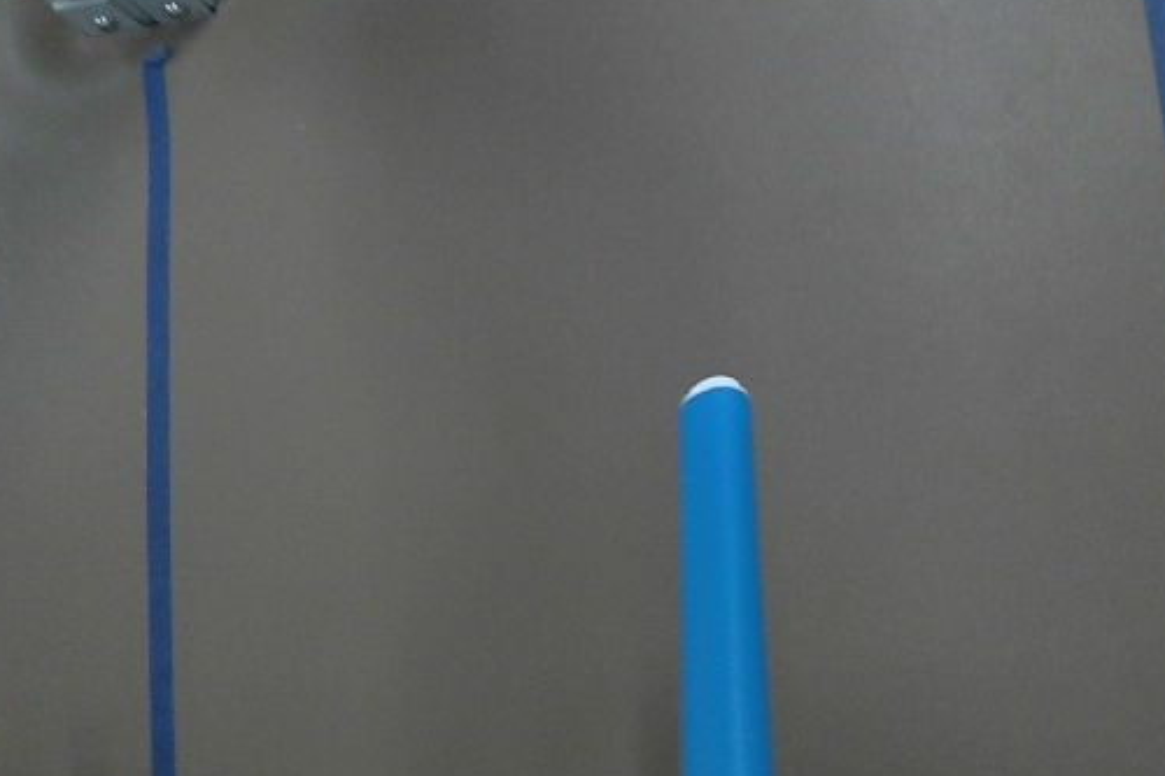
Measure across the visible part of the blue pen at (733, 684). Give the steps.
True span ≈ 1.3 cm
Opposite edges: (684, 686), (768, 683)
Span in the image = √((768 − 684)² + (686 − 683)²) = 84 px
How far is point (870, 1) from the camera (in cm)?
37.2
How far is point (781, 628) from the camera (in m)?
0.347
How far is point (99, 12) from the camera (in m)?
0.412
